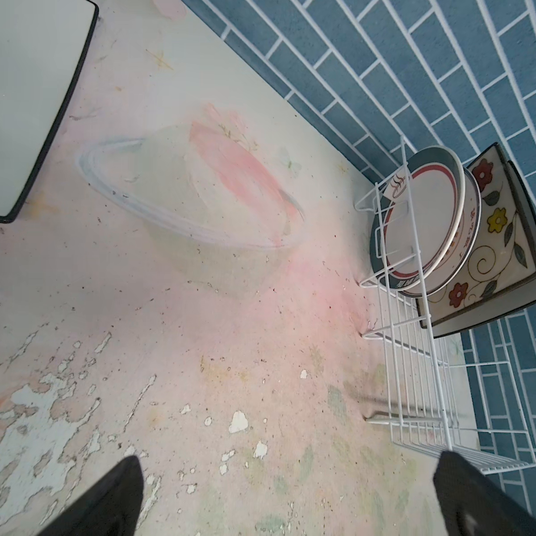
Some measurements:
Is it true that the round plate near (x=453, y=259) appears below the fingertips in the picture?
no
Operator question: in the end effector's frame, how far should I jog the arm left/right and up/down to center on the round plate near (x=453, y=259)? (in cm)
21.6 cm to the right, then 6.1 cm down
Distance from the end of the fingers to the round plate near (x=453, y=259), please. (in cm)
approximately 38.0 cm
